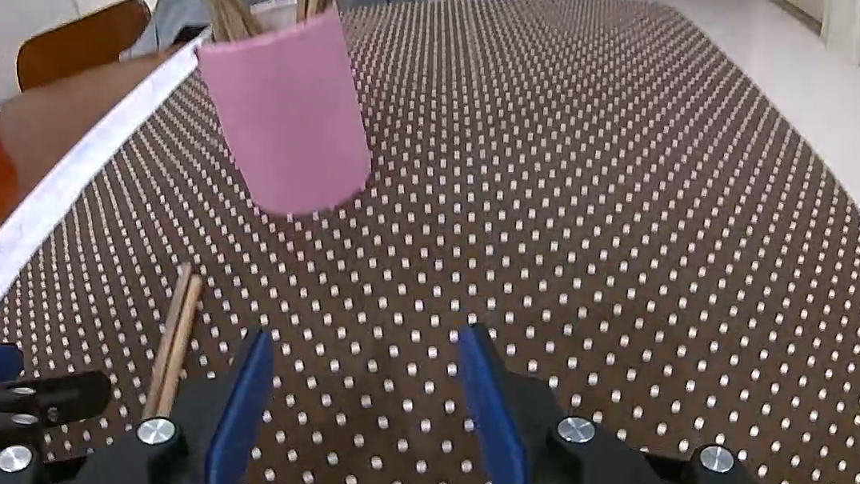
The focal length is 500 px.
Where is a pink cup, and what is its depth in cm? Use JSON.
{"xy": [282, 88], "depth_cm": 25.1}
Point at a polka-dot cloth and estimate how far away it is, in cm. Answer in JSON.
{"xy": [584, 186], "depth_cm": 28.1}
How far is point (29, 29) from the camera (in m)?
1.118
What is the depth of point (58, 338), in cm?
25.7
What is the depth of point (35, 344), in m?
0.255
